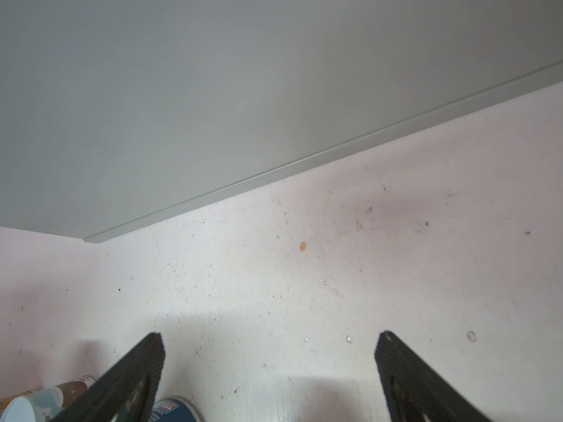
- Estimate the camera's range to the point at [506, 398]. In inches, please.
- 5.8in.
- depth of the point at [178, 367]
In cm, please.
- 23.5cm.
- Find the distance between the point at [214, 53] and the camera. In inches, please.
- 4.4in.
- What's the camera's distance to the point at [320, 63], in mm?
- 129mm.
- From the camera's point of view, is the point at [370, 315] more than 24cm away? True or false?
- False.
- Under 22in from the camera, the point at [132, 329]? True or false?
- True.
